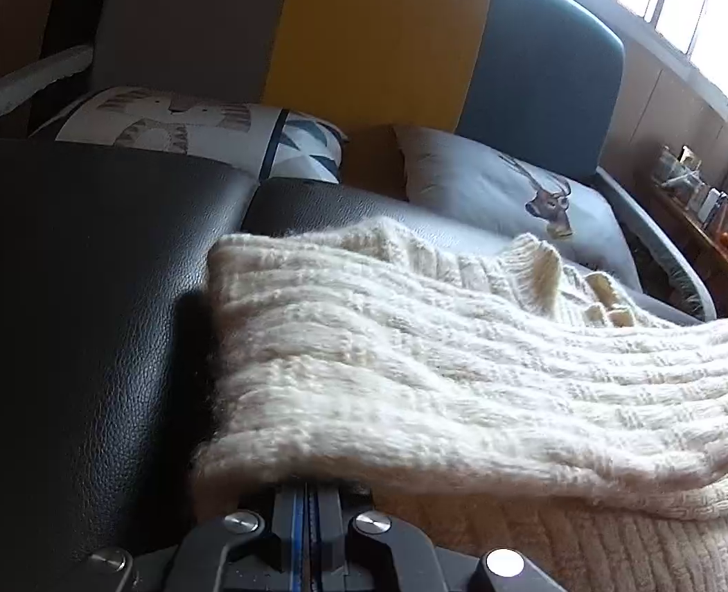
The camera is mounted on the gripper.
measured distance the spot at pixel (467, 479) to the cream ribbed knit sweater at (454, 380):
40 mm
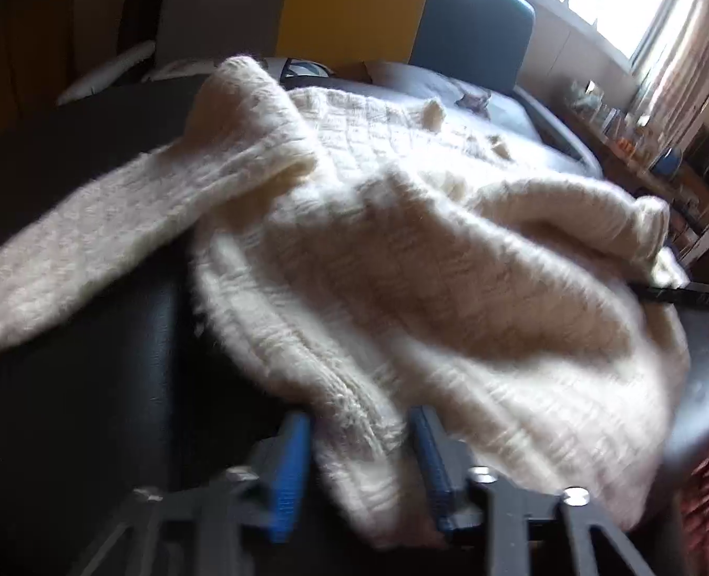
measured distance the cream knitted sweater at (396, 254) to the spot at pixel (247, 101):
143 mm
